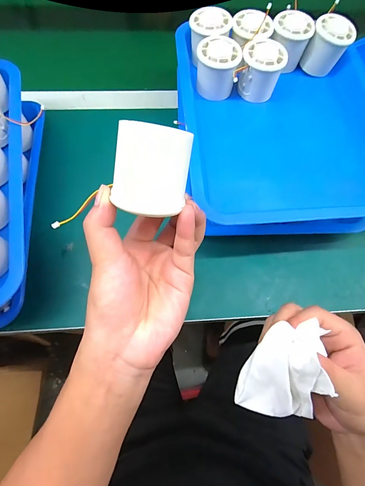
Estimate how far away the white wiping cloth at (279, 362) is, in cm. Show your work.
Opposite edges: (234, 395), (338, 395)
Actual span ≈ 7.8 cm
Span in the image = 338 − 234 = 104 px
Focal length ≈ 270 px
Depth = focal length × actual span ÷ span in the image = 270 × 7.8 ÷ 104 = 20.2 cm
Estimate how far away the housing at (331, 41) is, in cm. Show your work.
Opposite edges: (341, 15), (317, 77)
Actual span ≈ 9.6 cm
Span in the image = √((341 − 317)² + (77 − 15)²) = 66 px
Depth = focal length × actual span ÷ span in the image = 270 × 9.6 ÷ 66 = 39.3 cm
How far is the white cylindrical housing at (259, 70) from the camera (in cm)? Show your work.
Opposite edges: (263, 38), (263, 102)
Actual span ≈ 8.7 cm
Span in the image = 102 − 38 = 64 px
Depth = focal length × actual span ÷ span in the image = 270 × 8.7 ÷ 64 = 36.7 cm
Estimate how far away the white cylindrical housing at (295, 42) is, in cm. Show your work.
Opposite edges: (311, 17), (282, 73)
Actual span ≈ 9.2 cm
Span in the image = √((311 − 282)² + (73 − 17)²) = 63 px
Depth = focal length × actual span ÷ span in the image = 270 × 9.2 ÷ 63 = 39.4 cm
